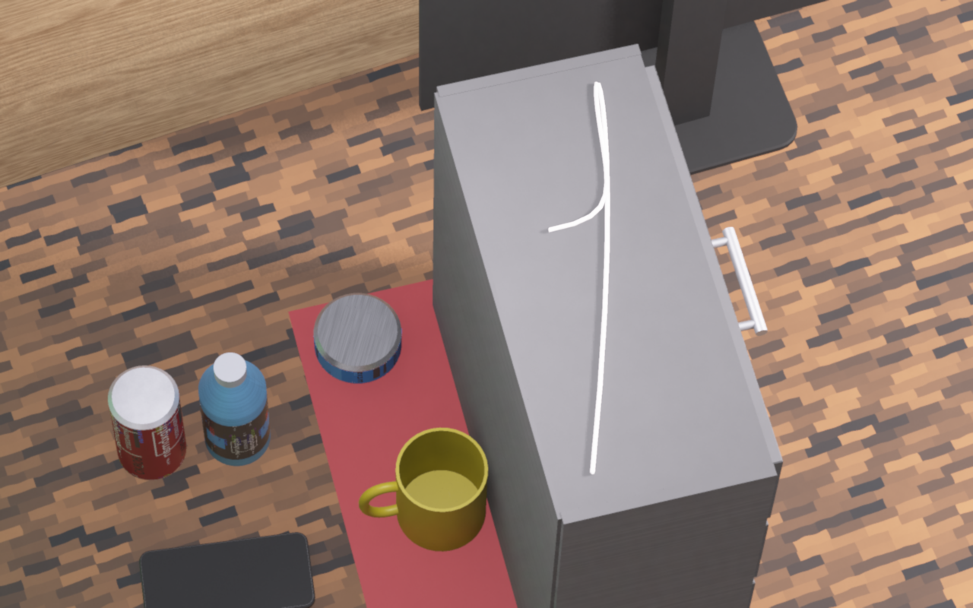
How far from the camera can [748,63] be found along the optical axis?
11.422ft

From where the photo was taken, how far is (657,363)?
9.453 ft

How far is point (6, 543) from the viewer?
3.238 metres

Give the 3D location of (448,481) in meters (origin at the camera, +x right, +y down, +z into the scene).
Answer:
(-0.036, 0.169, 3.270)

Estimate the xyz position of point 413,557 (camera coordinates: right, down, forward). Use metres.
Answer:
(-0.069, 0.239, 3.238)

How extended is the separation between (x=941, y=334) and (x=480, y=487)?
0.507 m

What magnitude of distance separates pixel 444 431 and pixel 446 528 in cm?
9.1

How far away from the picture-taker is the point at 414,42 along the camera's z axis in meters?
4.513

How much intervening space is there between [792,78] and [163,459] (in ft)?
2.507

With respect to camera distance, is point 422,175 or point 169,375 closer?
point 169,375

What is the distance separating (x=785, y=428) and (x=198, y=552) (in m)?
0.576

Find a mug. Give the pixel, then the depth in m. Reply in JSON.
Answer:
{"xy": [436, 490], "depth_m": 3.266}

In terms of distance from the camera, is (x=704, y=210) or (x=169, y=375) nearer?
(x=169, y=375)

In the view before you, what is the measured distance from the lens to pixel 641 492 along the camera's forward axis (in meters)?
2.827

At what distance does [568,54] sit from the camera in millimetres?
3307

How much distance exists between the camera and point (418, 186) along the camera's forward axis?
11.224 ft

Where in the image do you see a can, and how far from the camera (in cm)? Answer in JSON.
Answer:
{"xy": [147, 422], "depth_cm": 316.3}

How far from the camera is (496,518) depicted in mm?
3224
